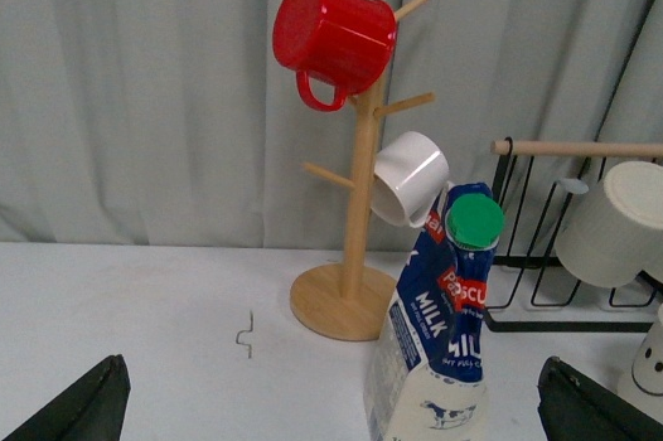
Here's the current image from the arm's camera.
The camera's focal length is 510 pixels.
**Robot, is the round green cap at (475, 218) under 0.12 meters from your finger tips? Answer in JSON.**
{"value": false}

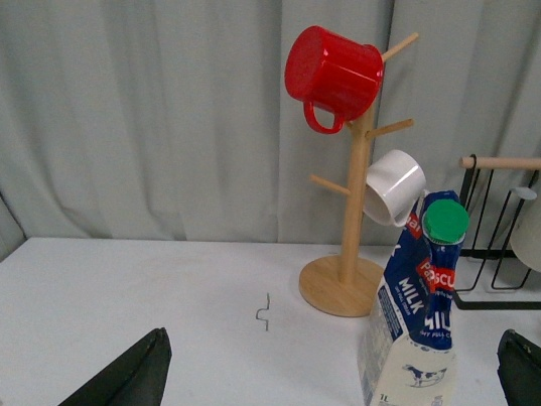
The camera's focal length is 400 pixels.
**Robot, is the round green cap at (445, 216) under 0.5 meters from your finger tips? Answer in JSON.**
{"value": true}

